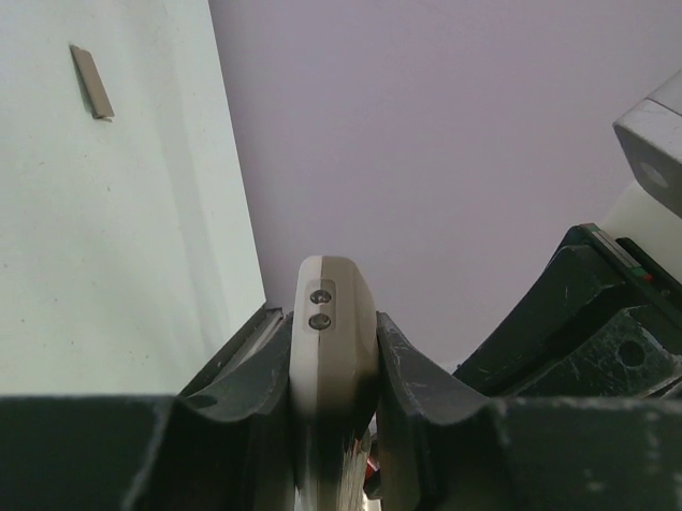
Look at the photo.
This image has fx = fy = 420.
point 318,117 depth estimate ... 77.0 cm
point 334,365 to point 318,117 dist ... 73.5 cm
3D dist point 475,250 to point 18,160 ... 68.9 cm
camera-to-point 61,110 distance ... 32.1 cm
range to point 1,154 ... 26.3 cm
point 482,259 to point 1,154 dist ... 71.2 cm
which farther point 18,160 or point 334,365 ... point 18,160
